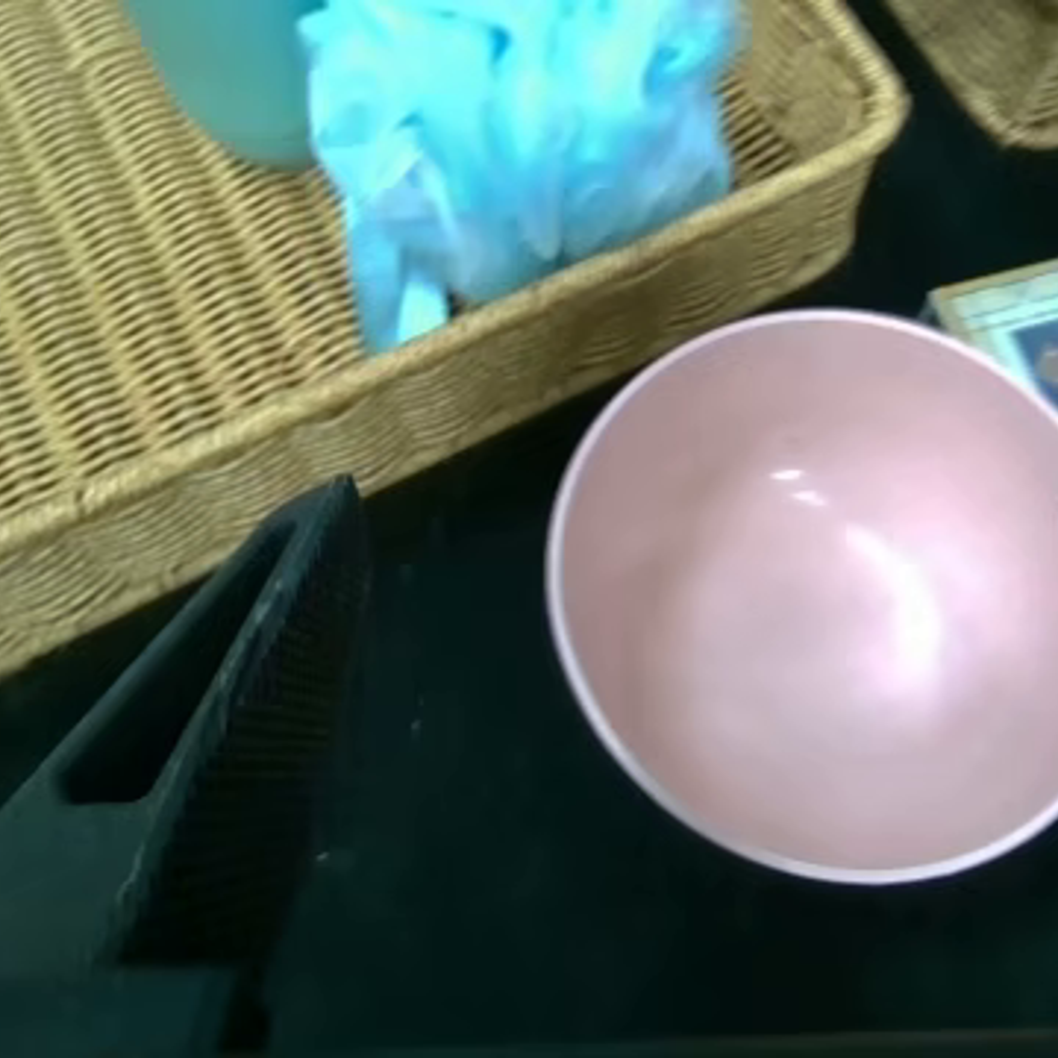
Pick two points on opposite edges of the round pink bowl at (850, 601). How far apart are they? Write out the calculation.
Real size ≈ 14.7 cm
Edge pixels: (774, 314), (882, 883)
Apparent size = √((882 − 774)² + (883 − 314)²) = 579 px
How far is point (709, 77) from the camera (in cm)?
27.4
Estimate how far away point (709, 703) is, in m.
0.28
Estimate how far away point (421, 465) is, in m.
0.31
